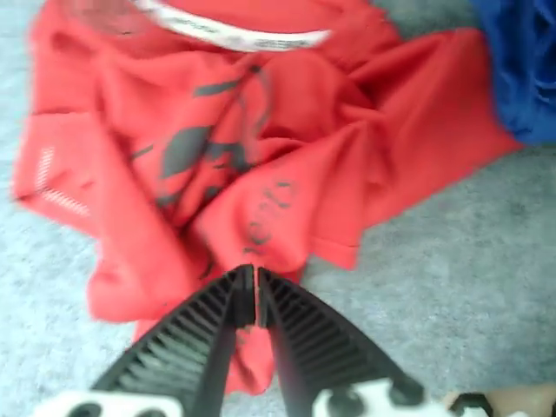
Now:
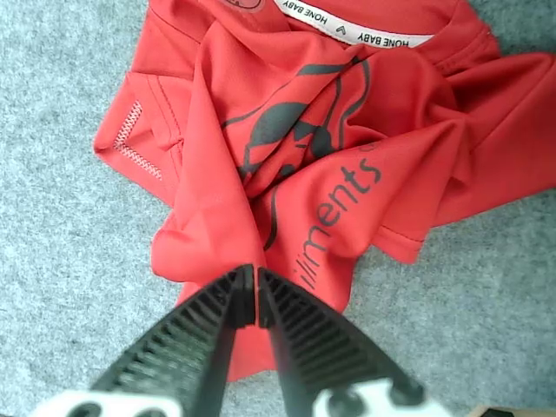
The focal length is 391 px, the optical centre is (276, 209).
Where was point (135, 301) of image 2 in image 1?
[94, 341]
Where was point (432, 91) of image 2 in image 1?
[336, 92]
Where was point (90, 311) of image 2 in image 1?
[52, 357]
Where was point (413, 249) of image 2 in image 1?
[349, 255]
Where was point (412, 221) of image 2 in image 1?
[340, 229]
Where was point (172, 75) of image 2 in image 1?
[74, 110]
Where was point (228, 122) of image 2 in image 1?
[135, 155]
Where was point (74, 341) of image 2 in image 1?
[42, 389]
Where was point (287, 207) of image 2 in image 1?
[214, 232]
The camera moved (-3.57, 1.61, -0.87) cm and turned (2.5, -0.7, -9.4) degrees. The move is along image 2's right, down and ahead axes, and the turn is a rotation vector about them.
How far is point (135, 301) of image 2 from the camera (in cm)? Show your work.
Same point in image 1: (94, 341)
Lens distortion: small
Corrected for the turn = (94, 341) rotated by (-2.5, 0.7, 9.4) degrees = (77, 328)
Parallax in x = 77 - 135 = -58 px
Pixels from centre = 77 - 276 = -199 px
Depth = (focal length * move right - pixels from centre * move ahead) / parallax = (391 * (-3.57) - (-199) * (-0.87)) / (-58) = (-1395.87 - 173.13) / (-58) = -1569 / (-58) = 27.1 cm
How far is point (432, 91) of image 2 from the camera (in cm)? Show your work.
Same point in image 1: (336, 92)
Lens distortion: small
Corrected for the turn = (336, 92) rotated by (-2.5, 0.7, 9.4) degrees = (357, 122)
Parallax in x = 357 - 432 = -75 px
Pixels from centre = 357 - 276 = 81 px
Depth = (focal length * move right - pixels from centre * move ahead) / parallax = (391 * (-3.57) - 81 * (-0.87)) / (-75) = (-1395.87 - (-70.47)) / (-75) = -1325.4 / (-75) = 17.7 cm
